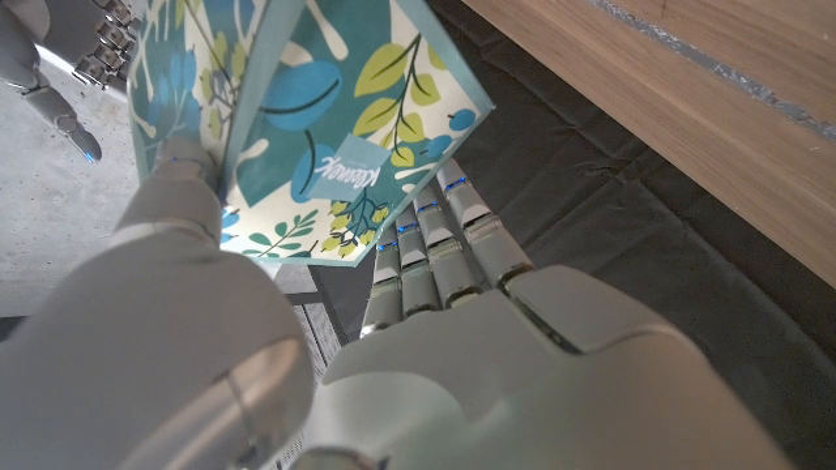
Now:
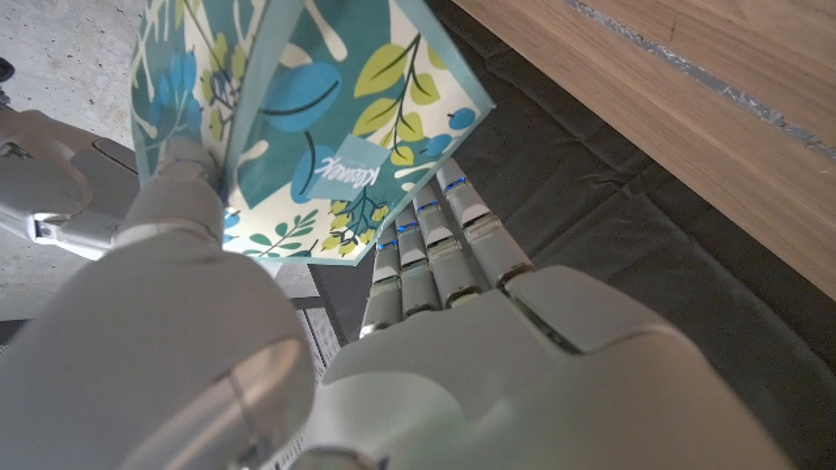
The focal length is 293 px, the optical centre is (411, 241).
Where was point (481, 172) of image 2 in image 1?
[476, 163]
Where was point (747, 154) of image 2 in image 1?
[739, 134]
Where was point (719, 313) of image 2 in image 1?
[712, 298]
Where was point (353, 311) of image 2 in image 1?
[350, 303]
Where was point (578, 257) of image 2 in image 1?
[572, 245]
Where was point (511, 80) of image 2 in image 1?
[505, 68]
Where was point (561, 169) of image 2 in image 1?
[555, 156]
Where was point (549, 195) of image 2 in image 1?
[543, 183]
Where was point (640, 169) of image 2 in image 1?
[634, 154]
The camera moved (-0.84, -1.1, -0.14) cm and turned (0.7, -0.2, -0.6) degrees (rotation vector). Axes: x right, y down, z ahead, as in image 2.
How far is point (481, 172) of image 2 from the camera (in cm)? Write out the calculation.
In image 1: (476, 163)
Lens distortion: small
With the camera's turn undone = (476, 163) rotated by (-0.7, 0.2, 0.6) degrees = (478, 167)
Shift in y = 167 - 172 = -5 px, too small to triangulate
Estimated depth ~ 67.7 cm
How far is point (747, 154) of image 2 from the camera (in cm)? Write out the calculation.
In image 1: (739, 134)
Lens distortion: small, but non-square pixels can throw off triangulation
Estimated depth ~ 30.7 cm
